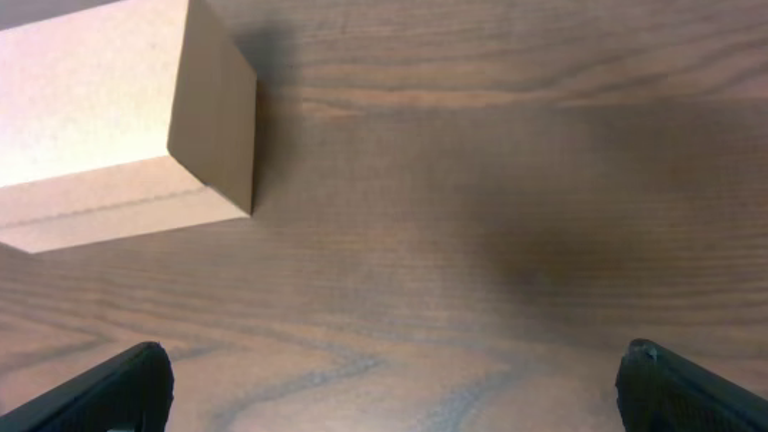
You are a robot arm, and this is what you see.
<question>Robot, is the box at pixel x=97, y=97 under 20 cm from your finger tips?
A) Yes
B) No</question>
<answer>B</answer>
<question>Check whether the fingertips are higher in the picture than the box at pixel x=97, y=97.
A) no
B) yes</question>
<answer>A</answer>
